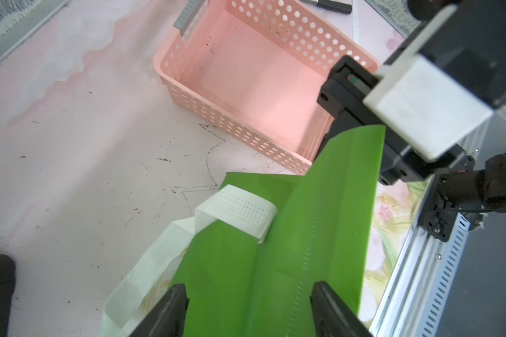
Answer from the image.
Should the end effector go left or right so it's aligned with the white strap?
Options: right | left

left

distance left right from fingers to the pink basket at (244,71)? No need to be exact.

left 1 cm

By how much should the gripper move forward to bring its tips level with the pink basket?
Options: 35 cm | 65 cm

35 cm

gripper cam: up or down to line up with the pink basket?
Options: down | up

up

